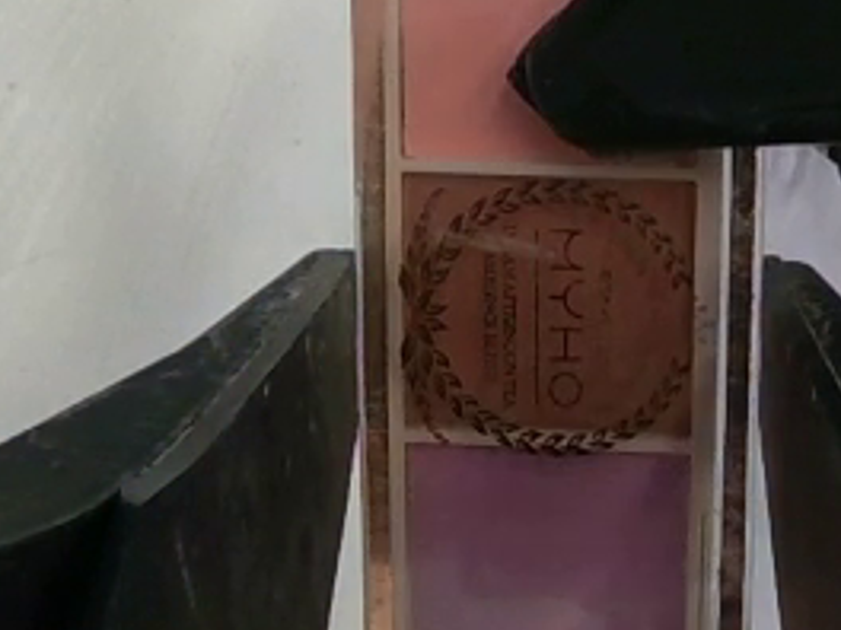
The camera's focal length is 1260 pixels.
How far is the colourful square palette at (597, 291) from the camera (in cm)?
13.5
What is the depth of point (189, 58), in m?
0.286
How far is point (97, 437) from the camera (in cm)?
9.0
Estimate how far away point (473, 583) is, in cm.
14.7
